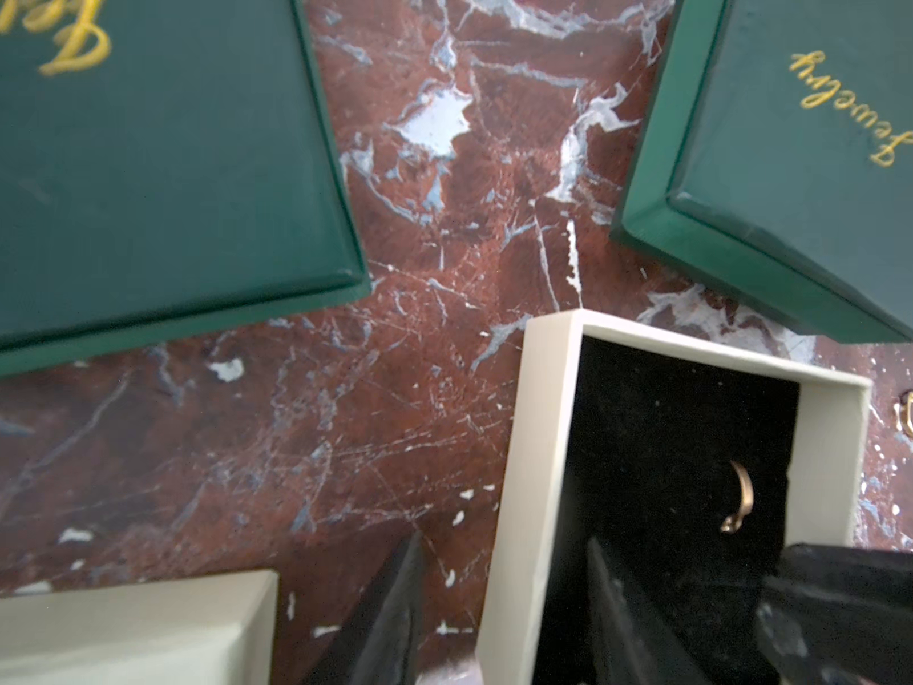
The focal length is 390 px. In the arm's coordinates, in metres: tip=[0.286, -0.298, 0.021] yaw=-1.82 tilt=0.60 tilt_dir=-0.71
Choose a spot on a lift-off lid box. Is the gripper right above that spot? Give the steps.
Lift-off lid box: at (546, 450)
Where the gripper would land: (508, 558)
Error right in the picture ≈ 0.002 m
Error up in the picture ≈ 0.027 m
Picture right, in the arm's axes = (cos(yaw), sin(yaw)) = (cos(-1.82), sin(-1.82)) = (-0.247, -0.969)
Picture up, in the arm's axes = (-sin(yaw), cos(yaw)) = (0.969, -0.247)
Move = error right × picture right + error up × picture up = 0.002 × (-0.247, -0.969) + 0.027 × (0.969, -0.247) = (0.026, -0.009) m
New position = tip + move = (0.286, -0.298) + (0.026, -0.009) = (0.312, -0.307) m
Distance to move = √(0.026² + (-0.009)²) = 0.028 m
Lined up (within 0.02 m)? 0.028 ≥ 0.02, so no
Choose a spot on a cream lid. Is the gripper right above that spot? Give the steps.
Cream lid: at (111, 628)
Where the gripper would land: (508, 558)
Error right in the picture ≈ -0.078 m
Error up in the picture ≈ -0.001 m
Picture right, in the arm's axes = (cos(yaw), sin(yaw)) = (cos(-1.82), sin(-1.82)) = (-0.247, -0.969)
Picture up, in the arm's axes = (-sin(yaw), cos(yaw)) = (0.969, -0.247)
Move = error right × picture right + error up × picture up = -0.078 × (-0.247, -0.969) + (-0.001) × (0.969, -0.247) = (0.018, 0.076) m
New position = tip + move = (0.286, -0.298) + (0.018, 0.076) = (0.304, -0.222) m
Distance to move = √(0.018² + 0.076²) = 0.078 m
Lined up (within 0.02 m)? 0.078 ≥ 0.02, so no
